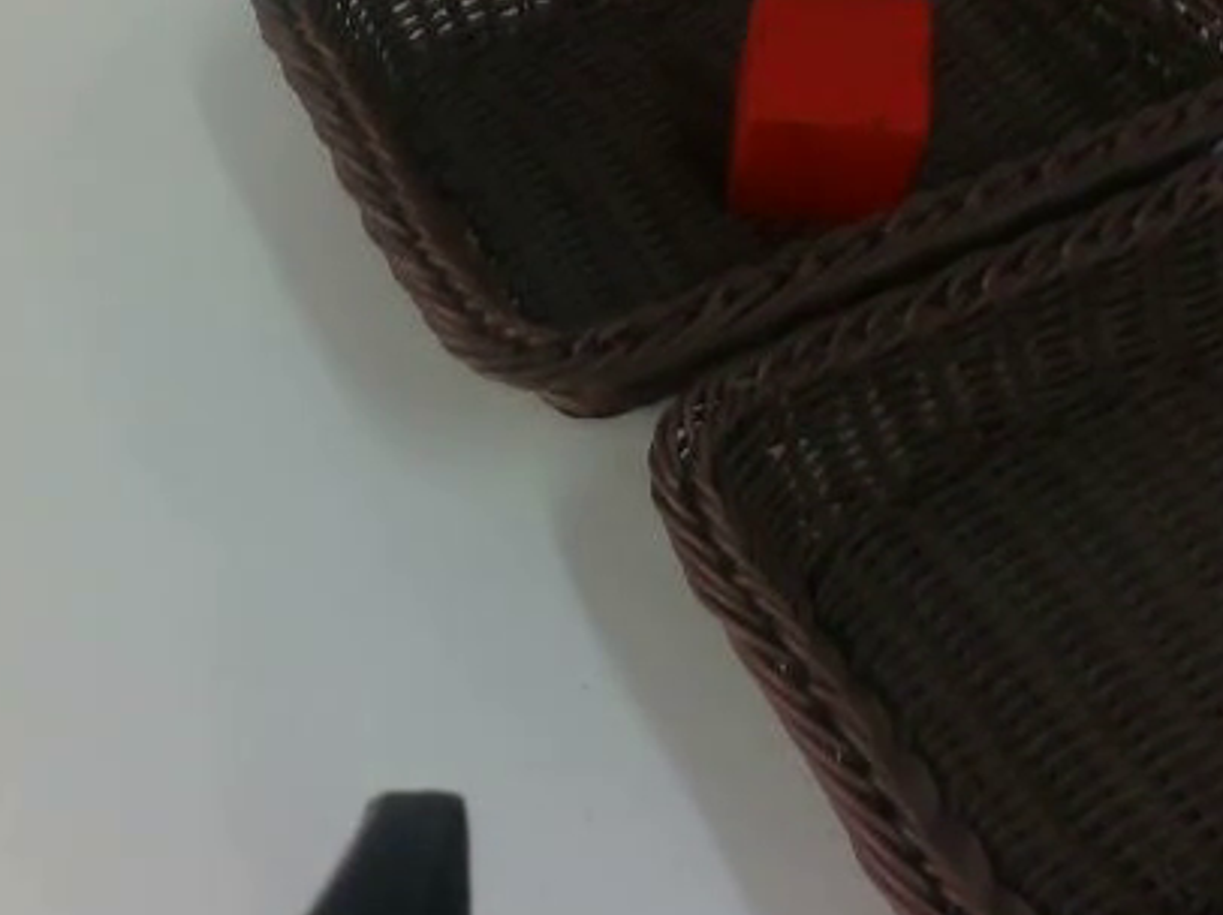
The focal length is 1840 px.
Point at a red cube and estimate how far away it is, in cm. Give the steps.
Location: (838, 61)
Endpoints: (740, 97), (929, 114)
Span in the image = √((929 - 740)² + (114 - 97)²) = 190 px
Physical span ≈ 5.2 cm
Depth = focal length × physical span / span in the image = 1840 × 5.2 / 190 = 50.4 cm
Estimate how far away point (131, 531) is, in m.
0.519
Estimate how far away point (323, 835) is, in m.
0.467
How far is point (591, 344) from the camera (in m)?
0.462
